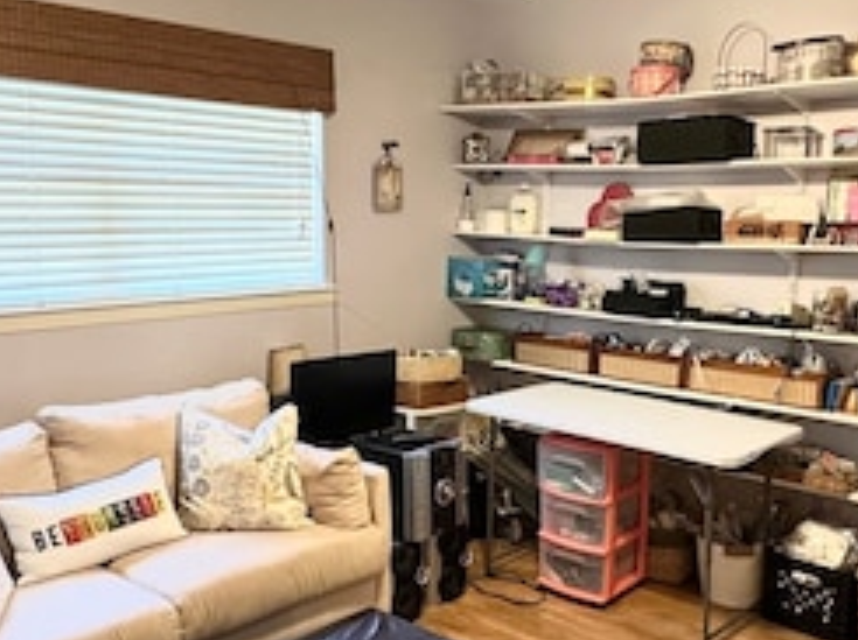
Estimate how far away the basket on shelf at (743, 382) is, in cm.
350.6
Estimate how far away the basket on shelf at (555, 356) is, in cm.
408.0
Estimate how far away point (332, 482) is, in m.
2.94
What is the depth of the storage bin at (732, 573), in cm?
338.5
